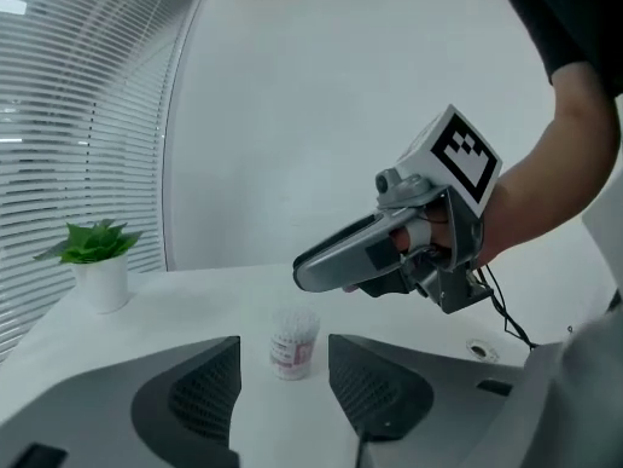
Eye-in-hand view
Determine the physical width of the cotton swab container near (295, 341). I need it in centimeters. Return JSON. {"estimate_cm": 4.3}
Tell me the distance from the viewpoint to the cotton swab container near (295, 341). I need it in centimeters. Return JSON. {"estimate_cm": 15.6}
